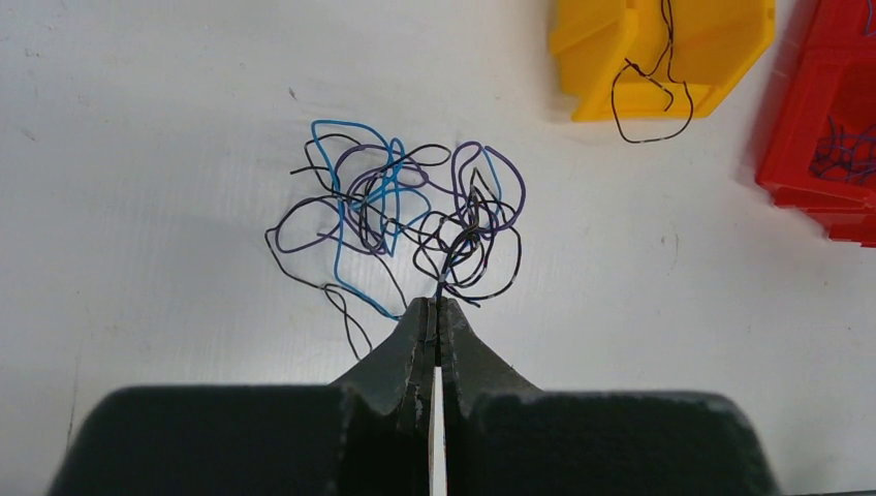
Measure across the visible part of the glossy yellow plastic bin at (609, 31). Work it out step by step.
Physical size ≈ 12.7 cm
Edge pixels: (558, 60), (755, 60)
Size in the image = 755 - 558 = 197 px
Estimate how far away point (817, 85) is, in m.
0.364
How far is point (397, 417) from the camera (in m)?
0.043
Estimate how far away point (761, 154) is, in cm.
39.7
